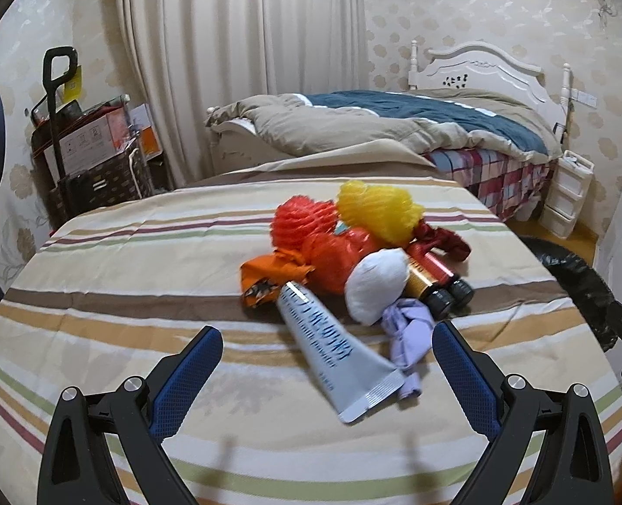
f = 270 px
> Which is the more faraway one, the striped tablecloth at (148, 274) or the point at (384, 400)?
The striped tablecloth at (148, 274)
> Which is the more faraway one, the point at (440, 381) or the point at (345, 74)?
The point at (345, 74)
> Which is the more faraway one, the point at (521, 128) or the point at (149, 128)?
The point at (149, 128)
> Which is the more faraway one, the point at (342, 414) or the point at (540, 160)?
The point at (540, 160)
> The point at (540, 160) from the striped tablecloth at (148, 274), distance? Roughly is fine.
Approx. 162 cm
